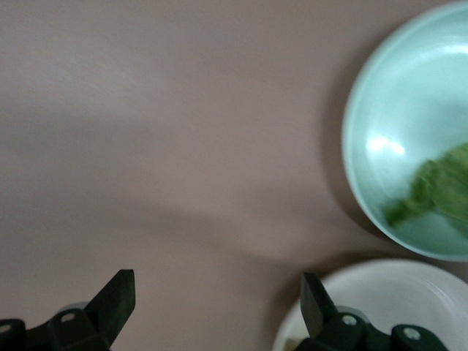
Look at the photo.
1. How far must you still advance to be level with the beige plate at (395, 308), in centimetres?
8.4 cm
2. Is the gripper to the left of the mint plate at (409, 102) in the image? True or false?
true
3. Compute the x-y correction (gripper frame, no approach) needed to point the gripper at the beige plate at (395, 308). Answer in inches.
right 6.1 in, down 2.5 in
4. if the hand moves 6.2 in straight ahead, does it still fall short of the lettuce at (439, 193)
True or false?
false
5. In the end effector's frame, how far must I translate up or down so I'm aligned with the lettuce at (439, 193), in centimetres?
up 4.2 cm
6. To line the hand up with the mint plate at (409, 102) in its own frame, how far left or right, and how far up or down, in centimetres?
right 15.7 cm, up 12.0 cm
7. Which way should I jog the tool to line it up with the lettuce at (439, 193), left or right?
right
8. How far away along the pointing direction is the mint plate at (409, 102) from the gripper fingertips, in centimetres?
8.5 cm
